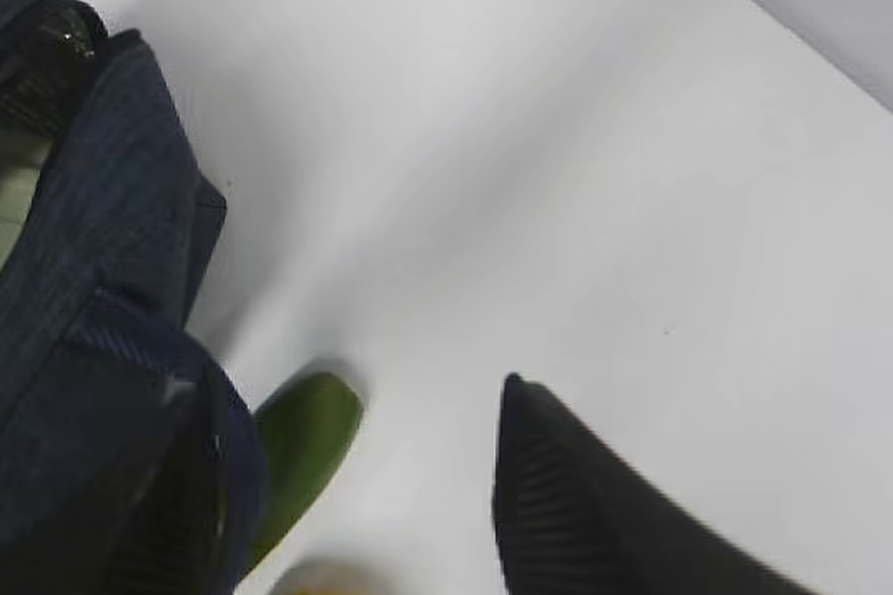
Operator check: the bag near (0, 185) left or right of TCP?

Left.

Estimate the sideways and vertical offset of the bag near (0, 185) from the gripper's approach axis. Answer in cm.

Left: 13.4cm, down: 2.7cm.

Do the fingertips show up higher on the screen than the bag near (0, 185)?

No.

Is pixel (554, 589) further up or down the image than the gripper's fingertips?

Down.

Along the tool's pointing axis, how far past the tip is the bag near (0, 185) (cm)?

About 20.6cm.

